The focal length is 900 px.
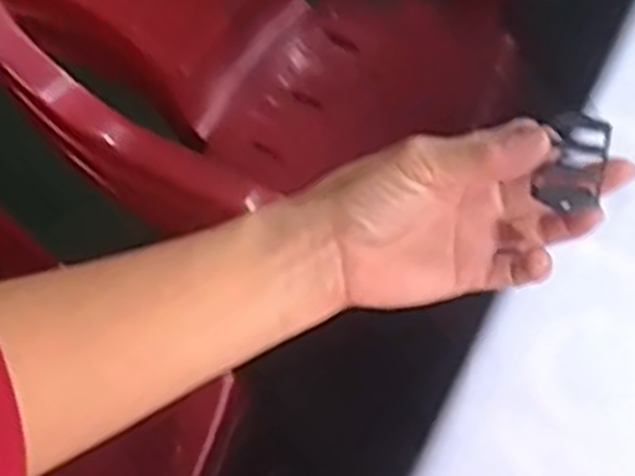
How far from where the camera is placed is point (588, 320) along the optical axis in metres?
0.60

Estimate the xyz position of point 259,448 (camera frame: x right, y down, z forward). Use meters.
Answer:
(-0.067, 0.253, 1.095)

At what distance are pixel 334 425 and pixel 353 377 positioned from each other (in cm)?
6.2

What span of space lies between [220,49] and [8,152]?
0.27m

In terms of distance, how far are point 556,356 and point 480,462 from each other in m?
0.09

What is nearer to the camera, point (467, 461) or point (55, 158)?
point (467, 461)

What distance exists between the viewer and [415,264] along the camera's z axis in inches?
15.66

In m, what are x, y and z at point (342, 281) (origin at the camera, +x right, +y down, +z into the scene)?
(0.012, 0.019, 0.392)

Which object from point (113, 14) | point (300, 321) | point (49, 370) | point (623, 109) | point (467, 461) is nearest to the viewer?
point (49, 370)

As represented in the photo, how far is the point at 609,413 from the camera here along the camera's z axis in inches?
22.51

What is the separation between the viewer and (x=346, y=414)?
3.589ft

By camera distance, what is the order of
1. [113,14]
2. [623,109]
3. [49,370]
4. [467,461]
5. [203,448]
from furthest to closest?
[113,14], [203,448], [623,109], [467,461], [49,370]

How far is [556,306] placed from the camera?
23.76 inches

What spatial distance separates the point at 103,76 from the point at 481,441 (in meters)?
0.60

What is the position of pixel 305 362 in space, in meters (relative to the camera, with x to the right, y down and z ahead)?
(-0.012, 0.151, 1.100)

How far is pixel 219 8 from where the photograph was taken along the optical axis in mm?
1105

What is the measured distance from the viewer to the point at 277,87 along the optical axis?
107.4 centimetres

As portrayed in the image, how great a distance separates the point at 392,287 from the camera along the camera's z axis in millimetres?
400

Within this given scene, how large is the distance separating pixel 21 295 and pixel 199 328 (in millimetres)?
68

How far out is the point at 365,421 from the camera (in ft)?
3.57

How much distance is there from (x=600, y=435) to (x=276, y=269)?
0.980 ft

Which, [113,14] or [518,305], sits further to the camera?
[113,14]
